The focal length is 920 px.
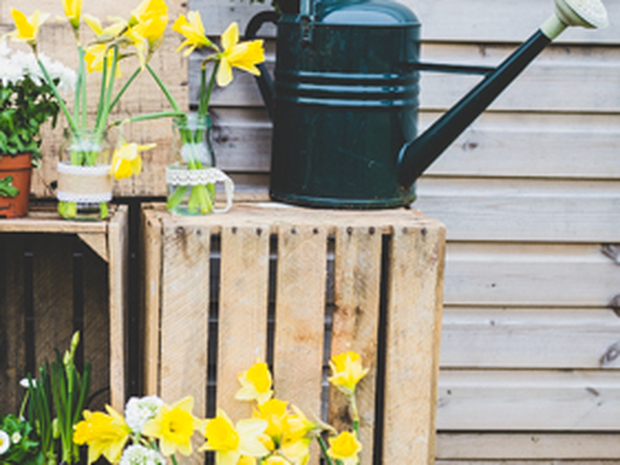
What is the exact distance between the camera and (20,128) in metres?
2.01

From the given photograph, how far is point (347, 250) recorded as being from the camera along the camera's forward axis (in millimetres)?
2175

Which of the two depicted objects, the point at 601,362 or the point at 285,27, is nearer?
the point at 285,27

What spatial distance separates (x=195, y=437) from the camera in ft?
6.89

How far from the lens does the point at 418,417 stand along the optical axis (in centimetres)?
224

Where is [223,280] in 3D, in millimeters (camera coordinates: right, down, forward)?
(-199, 112, 2116)

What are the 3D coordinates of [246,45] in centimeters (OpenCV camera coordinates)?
(-15, -43, 208)

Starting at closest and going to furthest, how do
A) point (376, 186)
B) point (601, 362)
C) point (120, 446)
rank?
point (120, 446)
point (376, 186)
point (601, 362)

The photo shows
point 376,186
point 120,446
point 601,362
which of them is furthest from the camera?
point 601,362

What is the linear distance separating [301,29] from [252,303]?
687 millimetres

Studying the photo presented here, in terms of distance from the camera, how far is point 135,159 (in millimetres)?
2005

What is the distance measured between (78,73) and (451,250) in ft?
4.45

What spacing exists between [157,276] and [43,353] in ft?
2.24

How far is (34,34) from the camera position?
6.51ft

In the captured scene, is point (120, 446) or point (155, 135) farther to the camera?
point (155, 135)

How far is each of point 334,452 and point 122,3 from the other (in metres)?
1.23

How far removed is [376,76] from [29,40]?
837mm

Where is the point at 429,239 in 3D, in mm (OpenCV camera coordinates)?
(269, 15, 2196)

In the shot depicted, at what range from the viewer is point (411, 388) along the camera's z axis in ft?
7.30

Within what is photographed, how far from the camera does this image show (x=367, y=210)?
91.7 inches

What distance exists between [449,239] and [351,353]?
2.94 feet

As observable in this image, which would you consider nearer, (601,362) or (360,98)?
(360,98)

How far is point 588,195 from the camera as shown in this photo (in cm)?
301
